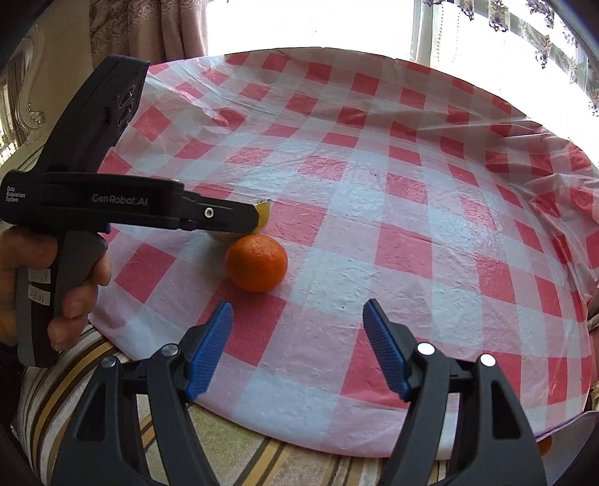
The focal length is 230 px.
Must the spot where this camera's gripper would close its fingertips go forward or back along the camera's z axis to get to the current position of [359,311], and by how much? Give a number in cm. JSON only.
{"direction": "forward", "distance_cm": 3.3}

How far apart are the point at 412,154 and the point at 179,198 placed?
1.250 ft

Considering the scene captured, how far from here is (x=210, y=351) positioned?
82mm

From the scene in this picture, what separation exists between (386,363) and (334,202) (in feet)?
0.62

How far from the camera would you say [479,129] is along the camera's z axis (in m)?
0.34

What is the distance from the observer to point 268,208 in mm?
188

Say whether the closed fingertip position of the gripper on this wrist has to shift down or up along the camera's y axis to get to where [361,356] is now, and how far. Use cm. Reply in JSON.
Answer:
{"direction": "down", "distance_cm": 3.8}

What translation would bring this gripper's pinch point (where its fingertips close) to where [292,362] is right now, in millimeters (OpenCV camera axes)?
(-5, 40, 9)

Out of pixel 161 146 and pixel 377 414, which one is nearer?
pixel 377 414

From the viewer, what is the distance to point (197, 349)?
0.07 metres

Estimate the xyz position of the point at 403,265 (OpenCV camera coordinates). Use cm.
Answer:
(9.2, 1.7, 18.9)

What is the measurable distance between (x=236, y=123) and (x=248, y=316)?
38.8cm

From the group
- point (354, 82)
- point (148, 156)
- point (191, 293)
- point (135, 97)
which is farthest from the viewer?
point (354, 82)

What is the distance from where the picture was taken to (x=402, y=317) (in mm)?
157

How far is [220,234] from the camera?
6.70 inches

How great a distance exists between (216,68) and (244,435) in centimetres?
65.4

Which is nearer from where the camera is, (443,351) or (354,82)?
(443,351)

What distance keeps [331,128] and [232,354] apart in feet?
1.36

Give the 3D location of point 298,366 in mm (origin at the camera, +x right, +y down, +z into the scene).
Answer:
(0, 79, 137)

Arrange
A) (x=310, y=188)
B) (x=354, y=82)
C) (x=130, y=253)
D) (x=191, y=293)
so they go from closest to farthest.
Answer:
(x=191, y=293)
(x=130, y=253)
(x=310, y=188)
(x=354, y=82)

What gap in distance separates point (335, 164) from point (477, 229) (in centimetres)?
20.9

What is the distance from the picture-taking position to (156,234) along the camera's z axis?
21.7 cm

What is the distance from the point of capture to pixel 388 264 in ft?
0.62

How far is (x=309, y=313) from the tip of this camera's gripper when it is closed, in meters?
0.04

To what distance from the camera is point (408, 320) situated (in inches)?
6.09

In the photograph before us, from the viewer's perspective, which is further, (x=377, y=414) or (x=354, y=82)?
(x=354, y=82)

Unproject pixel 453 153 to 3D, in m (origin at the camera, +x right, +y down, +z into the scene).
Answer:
(0.318, -0.192, 0.369)
